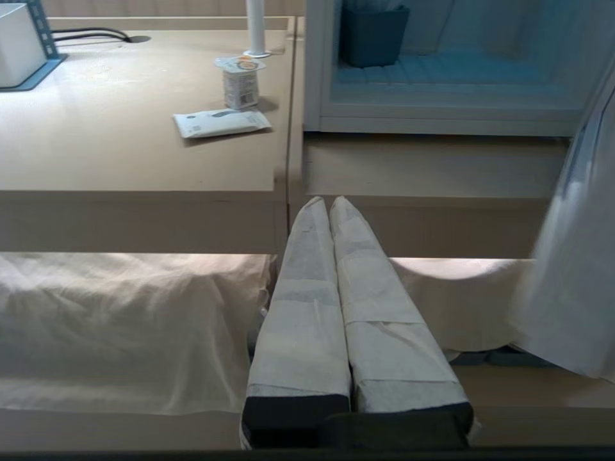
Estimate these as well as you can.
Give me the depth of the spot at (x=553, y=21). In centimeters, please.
Its depth is about 58.4 centimeters.
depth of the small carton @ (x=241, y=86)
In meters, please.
Its depth is about 0.613 meters.
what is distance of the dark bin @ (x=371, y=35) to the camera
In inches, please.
Its depth is about 23.2 inches.
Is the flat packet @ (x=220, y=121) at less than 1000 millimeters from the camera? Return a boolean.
True
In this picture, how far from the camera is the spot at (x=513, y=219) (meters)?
Around 0.491 meters.
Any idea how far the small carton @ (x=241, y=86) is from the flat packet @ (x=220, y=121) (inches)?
~2.8 inches
